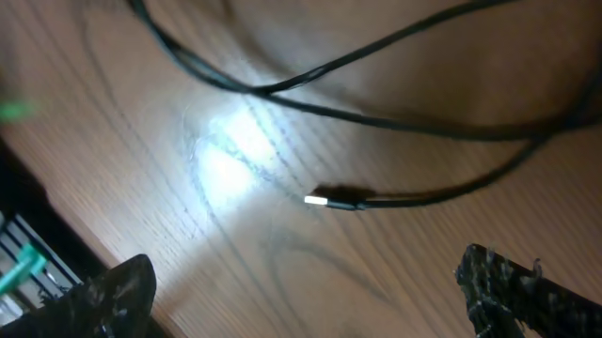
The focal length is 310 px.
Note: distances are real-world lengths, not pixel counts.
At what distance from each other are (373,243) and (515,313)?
13.0 centimetres

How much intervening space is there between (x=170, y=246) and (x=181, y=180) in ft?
0.20

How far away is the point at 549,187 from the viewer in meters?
0.16

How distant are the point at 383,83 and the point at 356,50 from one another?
0.02 m

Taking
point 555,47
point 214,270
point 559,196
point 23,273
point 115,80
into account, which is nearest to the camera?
point 555,47

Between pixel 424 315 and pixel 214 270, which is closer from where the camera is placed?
pixel 424 315

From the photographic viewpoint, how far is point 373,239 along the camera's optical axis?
0.20 meters

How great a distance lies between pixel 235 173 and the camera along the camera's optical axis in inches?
8.16

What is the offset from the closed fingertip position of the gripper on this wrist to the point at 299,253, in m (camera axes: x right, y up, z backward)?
(0.001, -0.026, -0.121)

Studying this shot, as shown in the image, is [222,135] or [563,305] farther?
[222,135]

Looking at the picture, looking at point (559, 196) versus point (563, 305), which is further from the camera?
point (559, 196)

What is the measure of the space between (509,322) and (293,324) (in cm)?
19.1

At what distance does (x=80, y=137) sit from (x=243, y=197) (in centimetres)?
13.6

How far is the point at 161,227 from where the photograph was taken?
0.24 meters

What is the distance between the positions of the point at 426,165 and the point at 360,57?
0.07 m

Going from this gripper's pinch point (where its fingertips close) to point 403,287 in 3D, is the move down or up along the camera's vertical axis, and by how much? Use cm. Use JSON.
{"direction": "down", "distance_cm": 4.6}

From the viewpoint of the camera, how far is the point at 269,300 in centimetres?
23.6

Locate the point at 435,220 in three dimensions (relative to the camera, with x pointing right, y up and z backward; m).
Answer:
(0.083, -0.032, -0.185)

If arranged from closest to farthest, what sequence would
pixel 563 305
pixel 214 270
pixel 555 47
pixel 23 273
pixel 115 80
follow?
pixel 563 305, pixel 555 47, pixel 115 80, pixel 214 270, pixel 23 273

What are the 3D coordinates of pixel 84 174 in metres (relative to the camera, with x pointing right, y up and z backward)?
(-0.171, -0.005, -0.241)

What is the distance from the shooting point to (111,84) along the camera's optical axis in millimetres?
209

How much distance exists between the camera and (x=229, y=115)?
0.20m

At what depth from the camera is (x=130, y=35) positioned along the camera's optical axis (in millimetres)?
194

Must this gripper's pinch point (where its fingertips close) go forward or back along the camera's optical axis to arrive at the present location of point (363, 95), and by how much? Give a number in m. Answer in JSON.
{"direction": "forward", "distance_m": 0.077}

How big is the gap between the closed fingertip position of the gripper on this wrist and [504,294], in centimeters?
5.5

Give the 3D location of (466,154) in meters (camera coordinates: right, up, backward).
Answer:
(0.093, 0.007, -0.169)

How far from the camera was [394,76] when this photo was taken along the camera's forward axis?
165 millimetres
